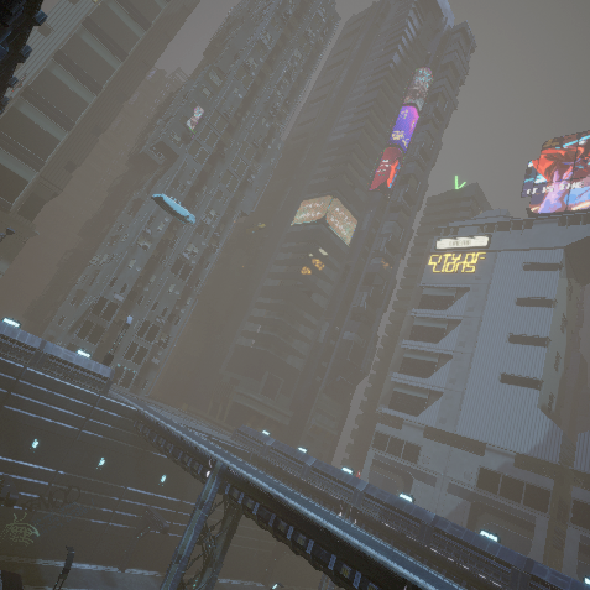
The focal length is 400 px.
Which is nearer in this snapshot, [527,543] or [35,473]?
[35,473]

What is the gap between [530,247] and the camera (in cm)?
6280

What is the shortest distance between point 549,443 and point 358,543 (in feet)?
141

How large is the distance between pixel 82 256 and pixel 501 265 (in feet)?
214

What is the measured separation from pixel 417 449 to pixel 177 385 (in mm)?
39963

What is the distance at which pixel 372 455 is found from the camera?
62.4 meters

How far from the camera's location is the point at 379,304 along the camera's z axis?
74.0m

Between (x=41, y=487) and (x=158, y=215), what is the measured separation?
103 ft

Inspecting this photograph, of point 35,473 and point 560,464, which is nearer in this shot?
point 35,473

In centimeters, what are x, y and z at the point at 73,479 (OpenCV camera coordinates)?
(-1730, 1432, 3094)

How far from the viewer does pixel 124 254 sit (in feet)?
153

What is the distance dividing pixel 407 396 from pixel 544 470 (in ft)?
63.8

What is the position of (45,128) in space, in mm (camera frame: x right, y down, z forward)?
(-28036, -18753, 42668)

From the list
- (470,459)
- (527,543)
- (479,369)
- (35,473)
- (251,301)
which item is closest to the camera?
(35,473)

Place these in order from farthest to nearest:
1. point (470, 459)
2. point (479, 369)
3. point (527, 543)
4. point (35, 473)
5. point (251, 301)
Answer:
1. point (251, 301)
2. point (479, 369)
3. point (470, 459)
4. point (527, 543)
5. point (35, 473)

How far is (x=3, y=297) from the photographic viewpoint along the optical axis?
77520mm

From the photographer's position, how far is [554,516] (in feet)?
156

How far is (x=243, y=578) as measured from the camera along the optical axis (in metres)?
43.2

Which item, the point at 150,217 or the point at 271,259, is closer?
the point at 150,217

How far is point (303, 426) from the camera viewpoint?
6589 cm

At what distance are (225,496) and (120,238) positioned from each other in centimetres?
3816

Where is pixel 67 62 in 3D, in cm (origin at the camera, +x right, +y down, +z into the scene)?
(-2627, -2685, 4366)

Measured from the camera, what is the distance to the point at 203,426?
157 ft
